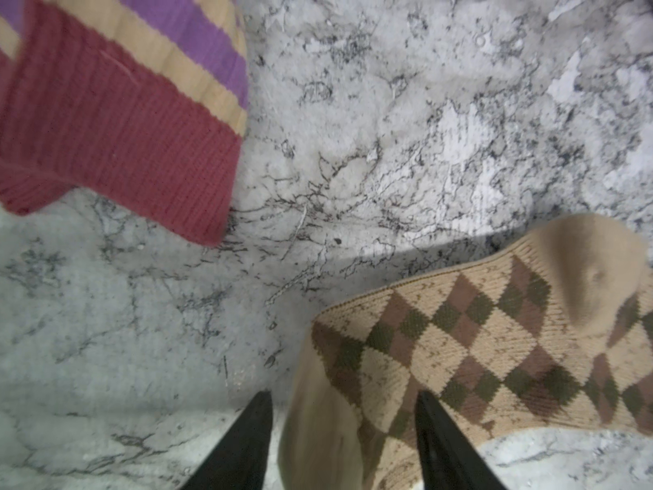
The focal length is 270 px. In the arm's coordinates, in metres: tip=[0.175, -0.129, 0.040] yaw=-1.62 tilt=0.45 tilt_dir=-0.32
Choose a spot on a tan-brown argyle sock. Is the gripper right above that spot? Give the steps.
Tan-brown argyle sock: pixel (555, 334)
Spot straight below the gripper: (329, 361)
Gap right in the picture ≈ 0.100 m
Gap up in the picture ≈ 0.014 m
Picture right, in the arm's axes = (cos(yaw), sin(yaw)) = (cos(-1.62), sin(-1.62)) = (-0.049, -0.999)
Picture up, in the arm's axes = (-sin(yaw), cos(yaw)) = (0.999, -0.049)
Move = gap right × picture right + gap up × picture up = 0.100 × (-0.049, -0.999) + 0.014 × (0.999, -0.049) = (0.009, -0.101) m
Target = tip + move = (0.175, -0.129) + (0.009, -0.101) = (0.184, -0.230) m
Length of the move = √(0.009² + (-0.101)²) = 0.101 m
Lined up (within 0.02 m)? 0.101 ≥ 0.02, so no
